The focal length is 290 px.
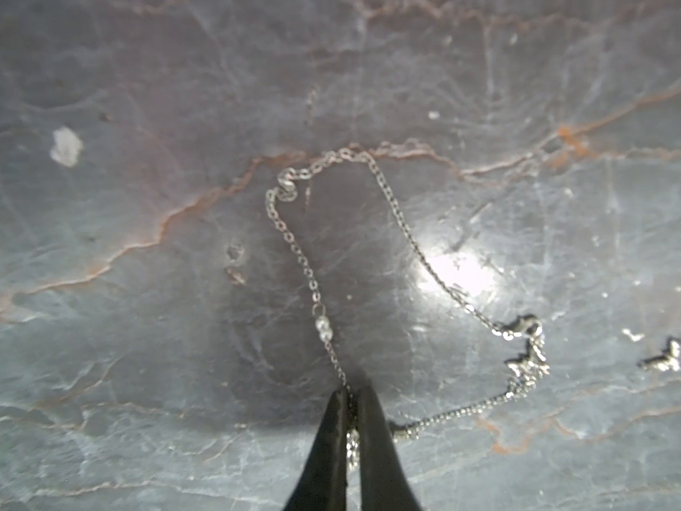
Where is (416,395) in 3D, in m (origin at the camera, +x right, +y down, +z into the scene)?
(0.025, 0.043, 0.095)

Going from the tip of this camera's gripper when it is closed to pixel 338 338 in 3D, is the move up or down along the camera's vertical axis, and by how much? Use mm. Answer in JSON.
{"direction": "up", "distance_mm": 25}

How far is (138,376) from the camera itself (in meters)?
0.089

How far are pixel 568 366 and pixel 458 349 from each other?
39 mm

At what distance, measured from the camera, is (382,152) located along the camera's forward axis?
2.64 inches

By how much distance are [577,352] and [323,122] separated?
103 millimetres

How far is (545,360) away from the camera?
92 mm

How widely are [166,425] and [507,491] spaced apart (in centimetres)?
13.1

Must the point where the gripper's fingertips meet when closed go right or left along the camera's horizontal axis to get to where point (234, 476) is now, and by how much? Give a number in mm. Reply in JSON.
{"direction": "left", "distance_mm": 41}

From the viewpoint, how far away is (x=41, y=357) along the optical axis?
8.5 cm

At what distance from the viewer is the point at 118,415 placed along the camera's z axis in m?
0.094

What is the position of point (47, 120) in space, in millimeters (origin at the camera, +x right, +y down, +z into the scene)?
(-63, -27, 63)

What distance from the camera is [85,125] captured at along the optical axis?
0.209 ft

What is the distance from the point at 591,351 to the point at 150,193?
13.6 cm

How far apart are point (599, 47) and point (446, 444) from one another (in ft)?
0.385

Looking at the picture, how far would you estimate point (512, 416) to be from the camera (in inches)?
3.94

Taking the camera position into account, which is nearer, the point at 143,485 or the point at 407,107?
the point at 407,107

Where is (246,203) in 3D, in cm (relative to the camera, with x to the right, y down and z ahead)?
(-2.3, -1.2, 7.1)

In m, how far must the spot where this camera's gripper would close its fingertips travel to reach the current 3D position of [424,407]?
0.025

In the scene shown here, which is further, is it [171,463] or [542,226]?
[171,463]

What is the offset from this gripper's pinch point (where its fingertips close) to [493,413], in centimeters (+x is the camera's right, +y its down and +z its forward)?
(5.1, 0.3, 0.3)

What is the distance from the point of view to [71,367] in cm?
8.7

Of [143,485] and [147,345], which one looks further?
[143,485]

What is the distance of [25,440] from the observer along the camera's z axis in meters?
0.097
